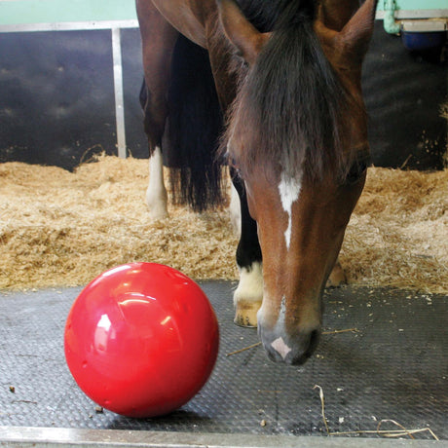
Could you estimate how far the red ball located at (140, 339) is from the camera (metres)? Digits only.
1.46
What's the range from the camera to point (405, 311) (metres)? Digits only.
2.05
Tell me how far into the scene point (73, 344) sits, measured from the camera. Give it in metres. Digits only.
1.49
Length of the straight line joining point (160, 315) and the red ball located at (140, 339) (metres)? Digits only.
0.06
Is distance camera to point (111, 336) smaller than 1 m?
no
Calculate the distance from point (111, 336) to point (73, 344). Give it in metres. Digits only.
0.09
